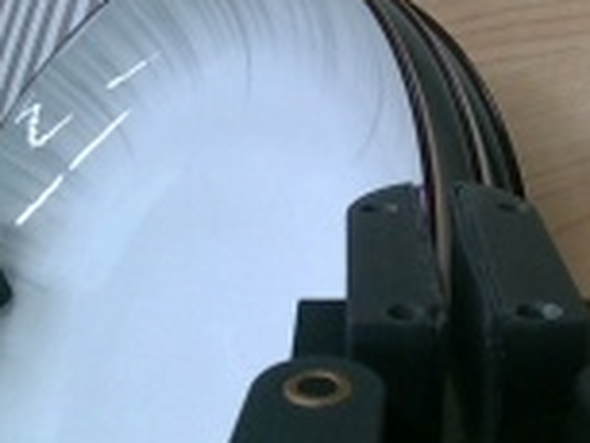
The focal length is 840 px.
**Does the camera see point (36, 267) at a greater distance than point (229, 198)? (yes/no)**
Yes.

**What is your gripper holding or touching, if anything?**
The rim of a round, pale, shiny object

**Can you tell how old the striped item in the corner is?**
No, I can't tell its age from a photo.

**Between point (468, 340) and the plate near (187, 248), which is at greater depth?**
The plate near (187, 248).

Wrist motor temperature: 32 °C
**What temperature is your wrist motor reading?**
32 °C

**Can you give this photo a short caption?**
Dark gripper at a shiny round object's rim

